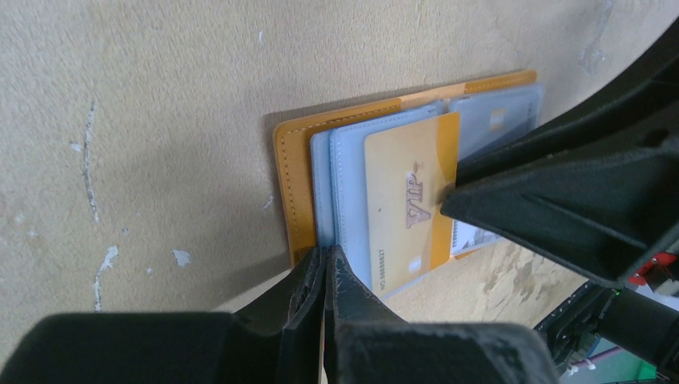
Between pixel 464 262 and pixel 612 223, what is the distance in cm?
9.7

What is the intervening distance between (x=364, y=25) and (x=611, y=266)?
0.144 meters

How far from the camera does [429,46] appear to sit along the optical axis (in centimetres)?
15.1

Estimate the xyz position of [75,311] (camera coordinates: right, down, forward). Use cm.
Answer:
(-8.9, 3.8, 11.2)

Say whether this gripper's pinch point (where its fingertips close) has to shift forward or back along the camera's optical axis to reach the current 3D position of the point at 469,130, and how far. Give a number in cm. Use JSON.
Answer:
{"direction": "forward", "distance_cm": 2.1}

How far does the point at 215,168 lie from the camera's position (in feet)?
0.389

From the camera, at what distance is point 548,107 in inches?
8.58

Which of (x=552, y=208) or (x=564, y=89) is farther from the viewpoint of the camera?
(x=564, y=89)

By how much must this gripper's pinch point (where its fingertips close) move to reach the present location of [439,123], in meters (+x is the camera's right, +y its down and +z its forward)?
(0.051, -0.058, 0.008)

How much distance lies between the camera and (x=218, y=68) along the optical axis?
0.358 ft

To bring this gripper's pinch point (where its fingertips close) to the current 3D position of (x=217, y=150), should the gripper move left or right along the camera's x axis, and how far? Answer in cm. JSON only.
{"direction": "left", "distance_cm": 3.6}

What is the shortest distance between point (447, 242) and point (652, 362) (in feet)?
1.063

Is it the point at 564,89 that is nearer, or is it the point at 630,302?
the point at 564,89

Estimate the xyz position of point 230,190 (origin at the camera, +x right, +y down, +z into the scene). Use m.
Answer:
(-0.041, -0.002, 0.124)

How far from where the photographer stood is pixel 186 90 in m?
0.106

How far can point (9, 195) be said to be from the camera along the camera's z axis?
9.2 cm

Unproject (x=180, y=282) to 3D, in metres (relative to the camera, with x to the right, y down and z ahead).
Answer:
(-0.060, 0.032, 0.125)

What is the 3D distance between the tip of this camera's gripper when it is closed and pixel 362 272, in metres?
0.021

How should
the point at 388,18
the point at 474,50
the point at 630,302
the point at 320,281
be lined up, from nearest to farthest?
1. the point at 320,281
2. the point at 388,18
3. the point at 474,50
4. the point at 630,302

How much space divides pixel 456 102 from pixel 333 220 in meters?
0.081

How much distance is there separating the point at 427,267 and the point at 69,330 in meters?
0.171

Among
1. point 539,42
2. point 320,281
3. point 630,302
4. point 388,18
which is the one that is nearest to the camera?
point 320,281

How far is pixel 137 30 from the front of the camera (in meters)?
0.095

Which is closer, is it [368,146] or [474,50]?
[368,146]

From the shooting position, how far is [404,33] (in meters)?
0.142

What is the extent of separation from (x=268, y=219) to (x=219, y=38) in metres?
0.066

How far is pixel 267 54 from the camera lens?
11.5 centimetres
